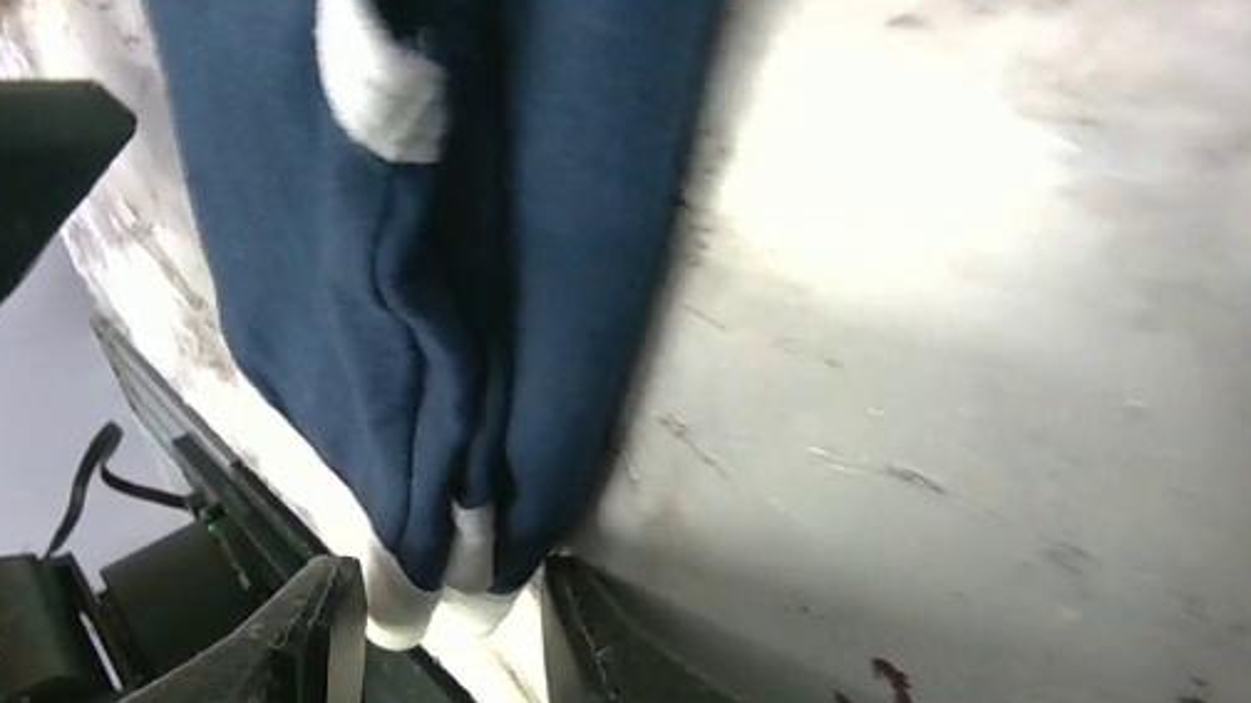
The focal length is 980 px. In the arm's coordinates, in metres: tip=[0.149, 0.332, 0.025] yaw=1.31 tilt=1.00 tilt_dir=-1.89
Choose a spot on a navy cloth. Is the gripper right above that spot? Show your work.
Navy cloth: at (440, 316)
Spot straight below the gripper: (456, 581)
Gap right in the image ≈ 0.004 m
Gap up in the image ≈ 0.055 m
Image right, in the arm's axes = (cos(yaw), sin(yaw)) = (cos(1.31), sin(1.31)) = (0.258, 0.966)
Image up, in the arm's axes = (-sin(yaw), cos(yaw)) = (-0.966, 0.258)
Move = gap right × image right + gap up × image up = 0.004 × (0.258, 0.966) + 0.055 × (-0.966, 0.258) = (-0.052, 0.018) m
Goal = tip + move = (0.149, 0.332) + (-0.052, 0.018) = (0.097, 0.350) m
Length of the move = √((-0.052)² + 0.018²) = 0.055 m
Lined up (within 0.02 m)? 0.055 ≥ 0.02, so no
